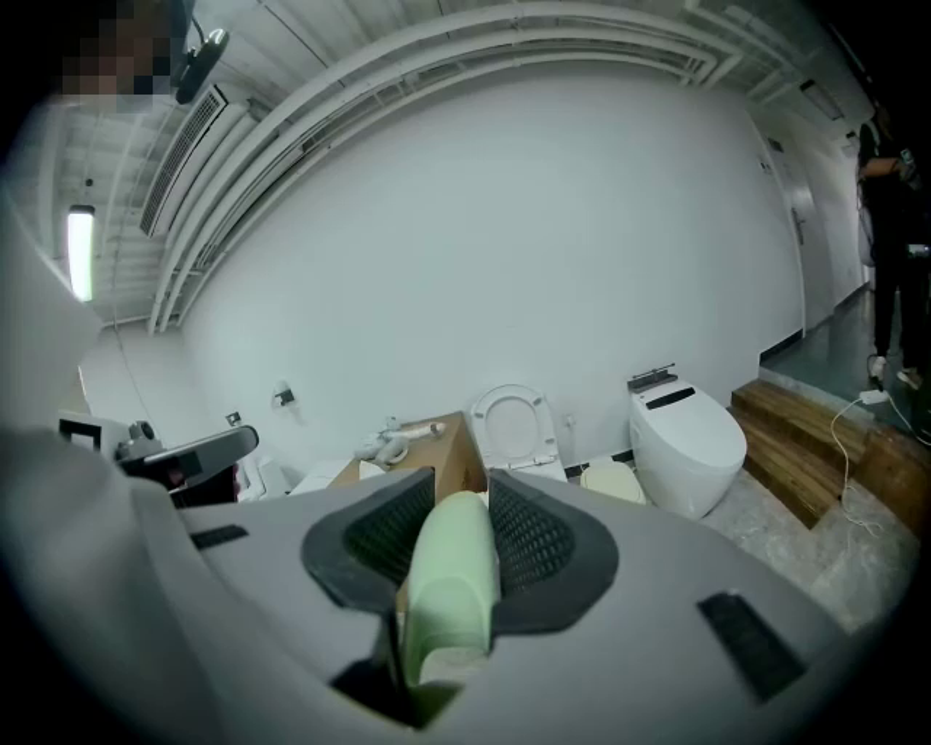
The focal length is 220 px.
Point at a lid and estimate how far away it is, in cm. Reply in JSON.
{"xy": [512, 422], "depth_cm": 98.5}
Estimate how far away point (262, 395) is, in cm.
152.5
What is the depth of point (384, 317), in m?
1.208
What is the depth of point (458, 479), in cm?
92.8
